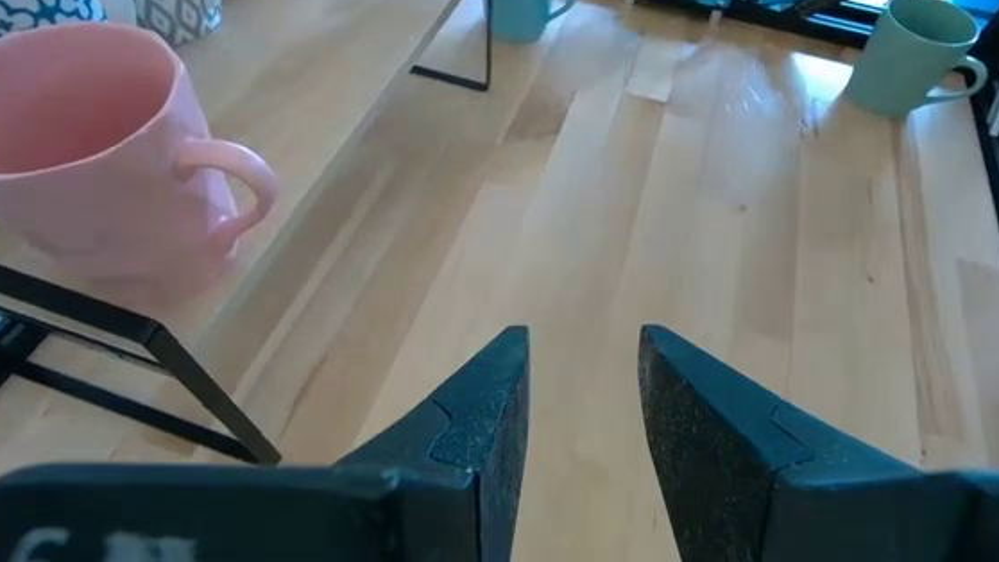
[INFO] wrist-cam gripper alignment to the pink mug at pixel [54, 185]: 0.168 metres left, then 0.009 metres up
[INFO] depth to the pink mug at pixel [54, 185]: 0.190 metres
